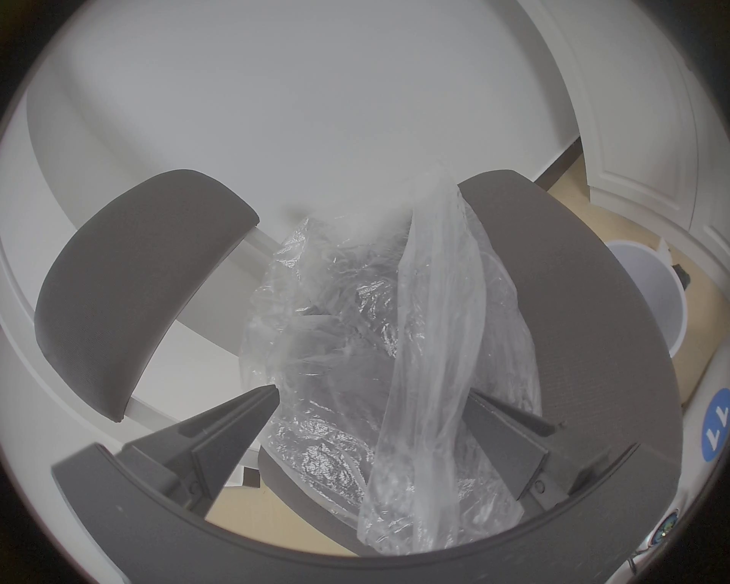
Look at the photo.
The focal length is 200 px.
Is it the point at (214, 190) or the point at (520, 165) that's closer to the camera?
The point at (214, 190) is closer to the camera.

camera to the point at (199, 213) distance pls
Approximately 237 millimetres.

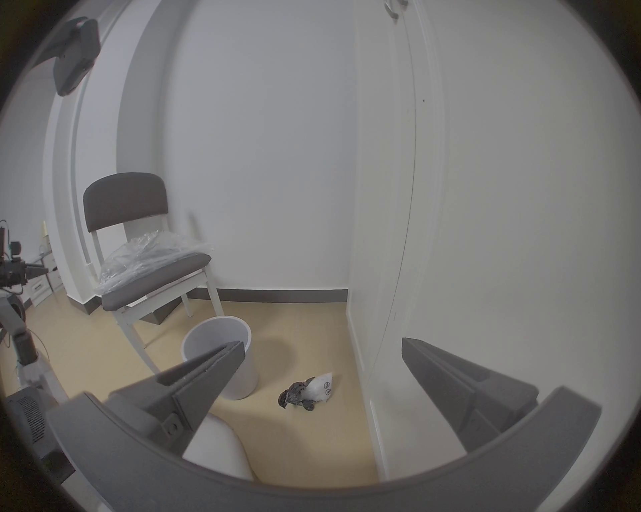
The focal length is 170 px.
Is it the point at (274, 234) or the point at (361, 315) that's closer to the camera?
The point at (361, 315) is closer to the camera.

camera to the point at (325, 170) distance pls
Approximately 749 millimetres.

